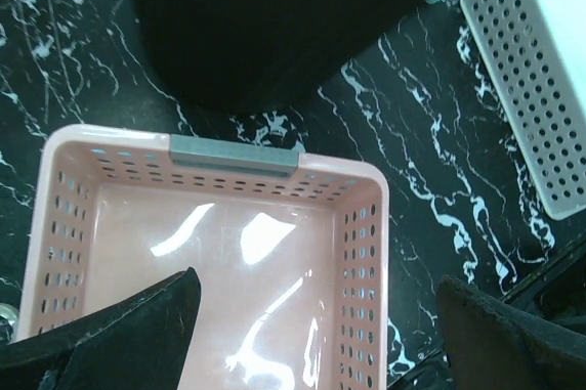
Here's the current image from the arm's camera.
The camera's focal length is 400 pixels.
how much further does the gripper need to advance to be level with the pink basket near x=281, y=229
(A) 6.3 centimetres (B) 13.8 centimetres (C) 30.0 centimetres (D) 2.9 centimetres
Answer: (B) 13.8 centimetres
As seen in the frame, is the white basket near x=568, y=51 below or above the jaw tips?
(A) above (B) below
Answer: (A) above
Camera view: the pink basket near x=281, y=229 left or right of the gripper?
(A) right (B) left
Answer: (B) left
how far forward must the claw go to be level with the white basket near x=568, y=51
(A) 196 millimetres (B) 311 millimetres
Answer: (B) 311 millimetres
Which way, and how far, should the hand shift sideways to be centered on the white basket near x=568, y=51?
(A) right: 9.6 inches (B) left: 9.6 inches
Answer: (A) right: 9.6 inches
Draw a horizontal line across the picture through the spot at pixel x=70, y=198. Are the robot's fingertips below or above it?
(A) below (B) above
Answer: (A) below
